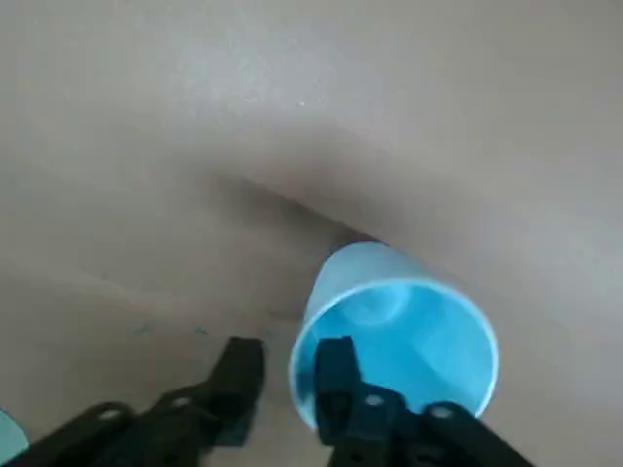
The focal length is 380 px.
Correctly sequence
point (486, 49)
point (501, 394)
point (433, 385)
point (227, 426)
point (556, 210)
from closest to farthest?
point (227, 426) < point (433, 385) < point (486, 49) < point (556, 210) < point (501, 394)

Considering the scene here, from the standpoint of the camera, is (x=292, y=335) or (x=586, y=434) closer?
(x=292, y=335)

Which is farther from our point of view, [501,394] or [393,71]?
[501,394]

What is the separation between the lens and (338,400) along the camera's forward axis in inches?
4.21

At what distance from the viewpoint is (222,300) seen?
215mm

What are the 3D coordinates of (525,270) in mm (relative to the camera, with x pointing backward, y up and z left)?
(-219, -20, -123)

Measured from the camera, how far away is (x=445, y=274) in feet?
0.71

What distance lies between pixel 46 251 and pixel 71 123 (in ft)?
0.23

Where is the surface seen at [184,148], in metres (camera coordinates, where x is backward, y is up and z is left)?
(-0.193, 0.046, 0.067)

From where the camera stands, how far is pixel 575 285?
22.2 centimetres

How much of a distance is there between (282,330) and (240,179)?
3.56 inches

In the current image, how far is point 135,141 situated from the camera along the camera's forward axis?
0.627 ft

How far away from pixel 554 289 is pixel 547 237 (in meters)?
0.03

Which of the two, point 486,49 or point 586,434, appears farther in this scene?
point 586,434

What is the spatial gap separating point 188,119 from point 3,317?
0.16 meters

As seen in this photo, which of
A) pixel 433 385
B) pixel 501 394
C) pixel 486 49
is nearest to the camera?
pixel 433 385

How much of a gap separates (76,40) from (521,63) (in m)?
0.22

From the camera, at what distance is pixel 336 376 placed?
11.4 centimetres

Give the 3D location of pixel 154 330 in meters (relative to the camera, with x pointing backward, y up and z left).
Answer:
(-0.218, -0.054, 0.093)

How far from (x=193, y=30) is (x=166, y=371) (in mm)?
188

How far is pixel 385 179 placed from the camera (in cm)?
20.2

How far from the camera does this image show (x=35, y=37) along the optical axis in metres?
0.18

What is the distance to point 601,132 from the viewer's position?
0.20m
